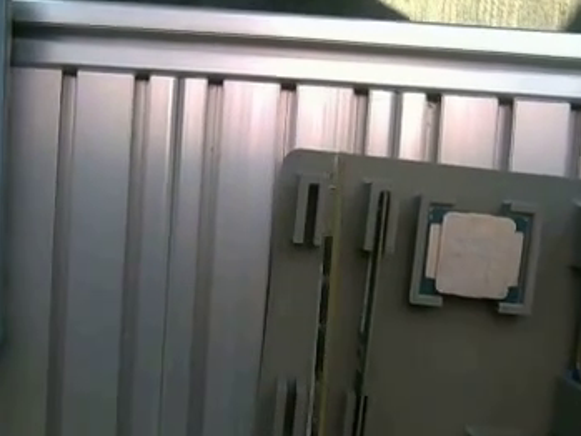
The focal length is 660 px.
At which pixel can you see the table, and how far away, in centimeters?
[145, 338], 35.9 centimeters

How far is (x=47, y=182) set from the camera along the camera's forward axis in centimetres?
35.7

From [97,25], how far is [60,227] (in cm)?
11.2

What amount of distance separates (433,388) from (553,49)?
19.7 centimetres

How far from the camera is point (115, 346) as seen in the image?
14.10 inches

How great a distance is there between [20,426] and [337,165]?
227 mm

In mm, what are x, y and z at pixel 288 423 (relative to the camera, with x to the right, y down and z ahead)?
(-1, 109, 343)

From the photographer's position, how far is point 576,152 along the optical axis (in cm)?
36.7

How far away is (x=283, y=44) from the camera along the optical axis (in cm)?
36.3

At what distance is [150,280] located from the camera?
35.9 centimetres

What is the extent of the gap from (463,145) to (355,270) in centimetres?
9.1

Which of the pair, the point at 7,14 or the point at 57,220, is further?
the point at 57,220

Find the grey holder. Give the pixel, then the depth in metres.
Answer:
(417, 396), 0.355 metres

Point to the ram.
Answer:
(323, 338)

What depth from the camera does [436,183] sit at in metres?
0.356

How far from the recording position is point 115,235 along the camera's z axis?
358 millimetres

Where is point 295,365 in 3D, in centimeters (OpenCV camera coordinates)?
(0.3, 8.0, 35.4)

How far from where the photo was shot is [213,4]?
1190mm
